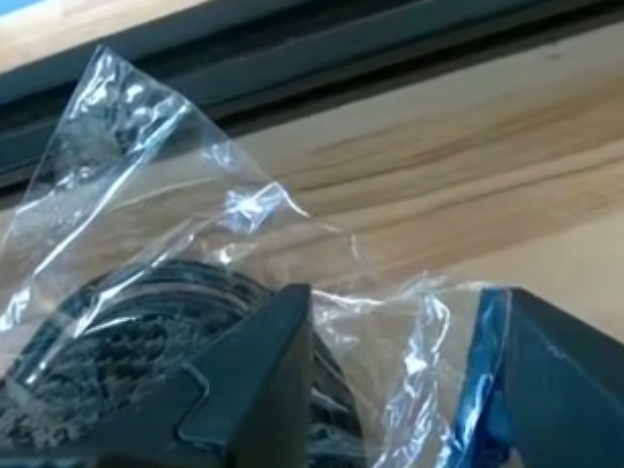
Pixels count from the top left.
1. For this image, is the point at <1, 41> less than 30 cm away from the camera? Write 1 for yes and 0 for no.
1
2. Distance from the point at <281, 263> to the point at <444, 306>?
32 mm
